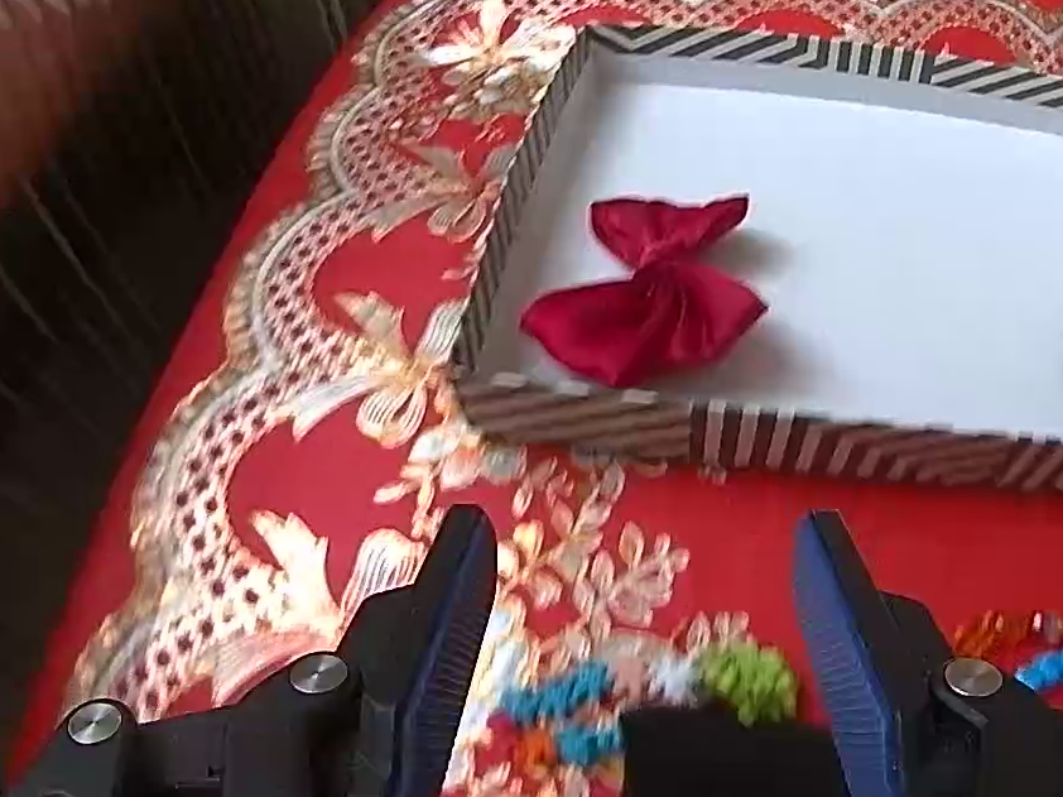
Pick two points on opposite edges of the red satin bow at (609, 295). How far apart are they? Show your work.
Real size ≈ 7.4 cm
Endpoints: (521, 310), (729, 275)
Size in the image = sqrt((729 - 521)^2 + (310 - 275)^2) = 211 px
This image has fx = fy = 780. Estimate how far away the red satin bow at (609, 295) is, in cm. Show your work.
Depth = focal length * real size / size in the image = 780 * 7.4 / 211 = 27.4 cm
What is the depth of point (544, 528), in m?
0.245
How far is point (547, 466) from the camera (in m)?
0.260
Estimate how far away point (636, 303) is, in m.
0.269
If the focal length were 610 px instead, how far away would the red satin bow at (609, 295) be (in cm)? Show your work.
Depth = focal length * real size / size in the image = 610 * 7.4 / 211 = 21.4 cm
